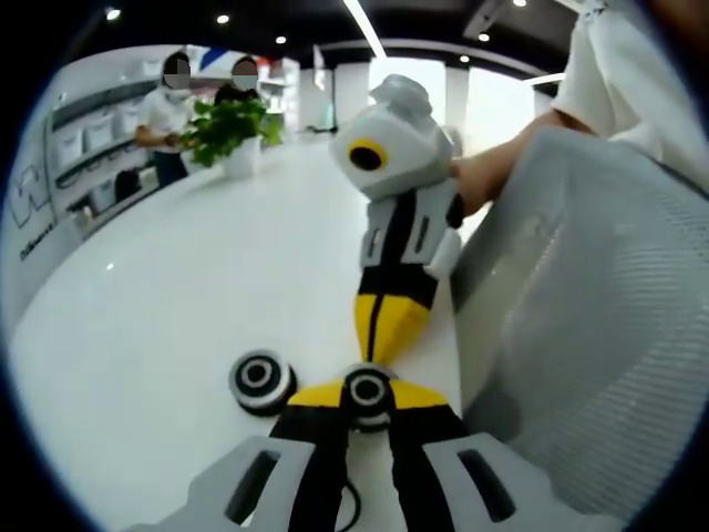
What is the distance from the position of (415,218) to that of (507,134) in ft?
18.182

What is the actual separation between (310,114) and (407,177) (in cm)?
518.2

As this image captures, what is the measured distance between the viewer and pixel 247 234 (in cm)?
31.7

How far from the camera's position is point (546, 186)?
14.9 centimetres

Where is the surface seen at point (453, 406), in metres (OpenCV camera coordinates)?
(0.059, 0.085, 0.125)

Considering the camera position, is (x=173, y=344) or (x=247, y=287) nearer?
(x=173, y=344)

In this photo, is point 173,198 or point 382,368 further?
point 173,198

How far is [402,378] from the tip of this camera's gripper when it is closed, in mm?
40

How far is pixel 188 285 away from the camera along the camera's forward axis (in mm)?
222

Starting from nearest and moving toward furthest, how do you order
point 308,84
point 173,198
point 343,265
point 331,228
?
point 343,265 → point 331,228 → point 173,198 → point 308,84

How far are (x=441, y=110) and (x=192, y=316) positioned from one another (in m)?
5.462

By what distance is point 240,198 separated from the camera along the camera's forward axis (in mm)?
470

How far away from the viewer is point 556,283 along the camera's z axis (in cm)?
12.2

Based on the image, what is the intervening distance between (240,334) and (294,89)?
4.896 meters

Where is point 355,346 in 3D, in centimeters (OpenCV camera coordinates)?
(-0.5, 5.4, 16.8)

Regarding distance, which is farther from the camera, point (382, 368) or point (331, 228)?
point (331, 228)

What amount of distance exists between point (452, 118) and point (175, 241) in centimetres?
538.2

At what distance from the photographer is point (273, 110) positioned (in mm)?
3012

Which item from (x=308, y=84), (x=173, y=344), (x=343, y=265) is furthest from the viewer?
(x=308, y=84)

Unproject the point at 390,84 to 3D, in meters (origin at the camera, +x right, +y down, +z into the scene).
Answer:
(0.019, -0.122, 0.117)

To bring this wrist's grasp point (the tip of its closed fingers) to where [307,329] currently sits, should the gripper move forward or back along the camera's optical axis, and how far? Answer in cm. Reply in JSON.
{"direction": "forward", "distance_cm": 6.4}

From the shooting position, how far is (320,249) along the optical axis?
0.908 ft

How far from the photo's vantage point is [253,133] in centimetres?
58.7

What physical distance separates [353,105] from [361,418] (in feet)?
17.919

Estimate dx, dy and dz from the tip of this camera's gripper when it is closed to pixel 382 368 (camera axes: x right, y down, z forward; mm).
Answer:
(9, -1, 18)

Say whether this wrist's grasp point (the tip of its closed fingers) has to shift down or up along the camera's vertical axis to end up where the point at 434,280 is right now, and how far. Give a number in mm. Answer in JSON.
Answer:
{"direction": "up", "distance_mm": 53}

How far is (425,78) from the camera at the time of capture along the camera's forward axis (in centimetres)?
359.5
